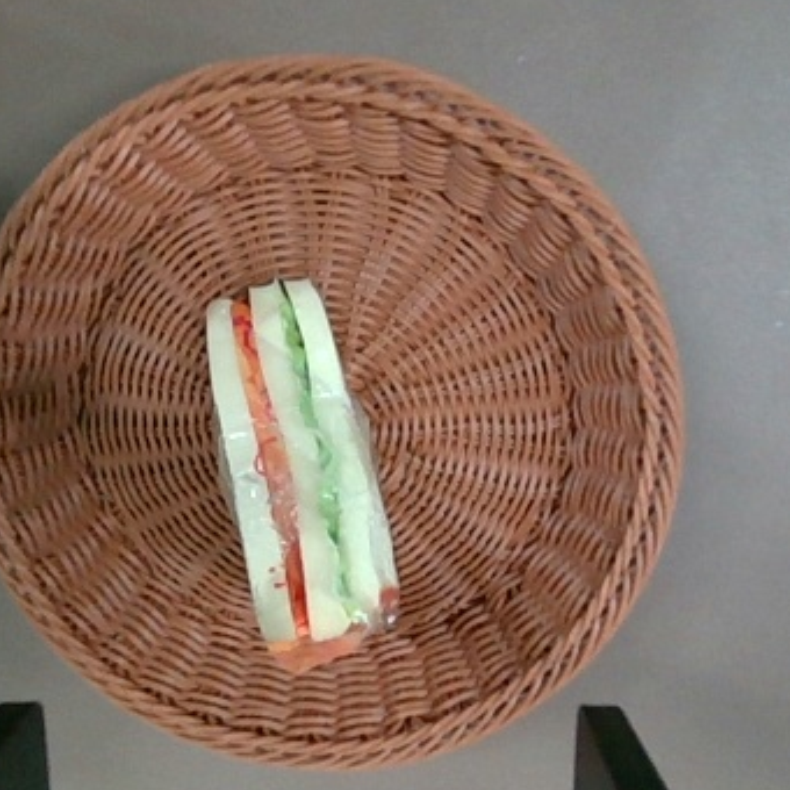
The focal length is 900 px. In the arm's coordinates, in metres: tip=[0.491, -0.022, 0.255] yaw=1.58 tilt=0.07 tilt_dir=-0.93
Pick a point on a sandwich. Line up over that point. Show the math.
Sandwich: at (303, 486)
Spot straight below the gripper: (377, 472)
Gap right in the image ≈ -0.026 m
Gap up in the image ≈ -0.001 m
Image right, in the arm's axes = (cos(yaw), sin(yaw)) = (cos(1.58), sin(1.58)) = (-0.009, 1.000)
Image up, in the arm's axes = (-sin(yaw), cos(yaw)) = (-1.000, -0.009)
Move = gap right × image right + gap up × image up = -0.026 × (-0.009, 1.000) + (-0.001) × (-1.000, -0.009) = (0.001, -0.026) m
Target = tip + move = (0.491, -0.022) + (0.001, -0.026) = (0.492, -0.048) m
Length of the move = √(0.001² + (-0.026)²) = 0.026 m
Lined up to begin with (within 0.02 m)? 0.026 ≥ 0.02, so no
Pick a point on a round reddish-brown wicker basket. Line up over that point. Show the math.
Round reddish-brown wicker basket: at (496, 307)
Spot straight below the gripper: (377, 472)
Gap right in the image ≈ 0.047 m
Gap up in the image ≈ 0.057 m
Image right, in the arm's axes = (cos(yaw), sin(yaw)) = (cos(1.58), sin(1.58)) = (-0.009, 1.000)
Image up, in the arm's axes = (-sin(yaw), cos(yaw)) = (-1.000, -0.009)
Move = gap right × image right + gap up × image up = 0.047 × (-0.009, 1.000) + 0.057 × (-1.000, -0.009) = (-0.057, 0.046) m
Target = tip + move = (0.491, -0.022) + (-0.057, 0.046) = (0.434, 0.024) m
Length of the move = √((-0.057)² + 0.046²) = 0.073 m
Lined up to begin with (within 0.02 m)? 0.073 ≥ 0.02, so no
